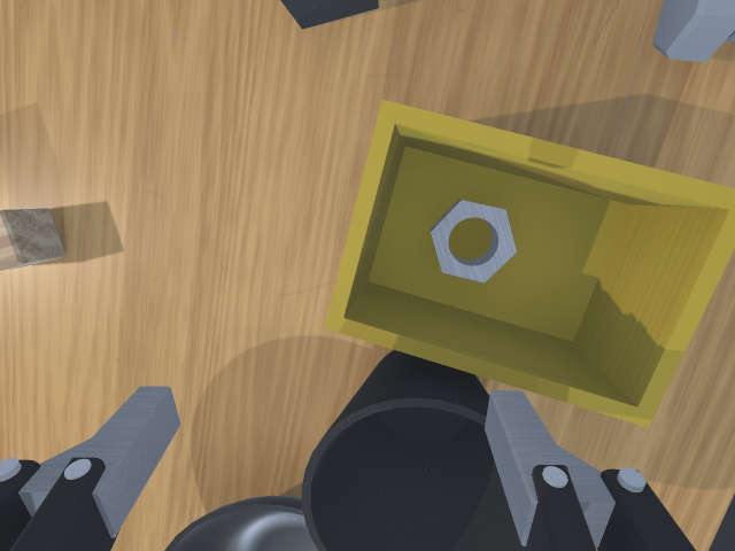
Depth of the cup @ x=409, y=466 from the viewer?
Options: 19.6 centimetres | 9.6 centimetres
Answer: 19.6 centimetres
Depth of the bin @ x=570, y=274 from the viewer?
Options: 18.6 centimetres | 9.7 centimetres | 35.5 centimetres
Answer: 18.6 centimetres
Depth of the surface at x=674, y=108 from the viewer?
Options: 17.0 centimetres | 11.6 centimetres
Answer: 17.0 centimetres
Depth of the nut @ x=487, y=260 from the viewer?
Options: 26.0 centimetres | 17.5 centimetres | 38.7 centimetres
Answer: 17.5 centimetres
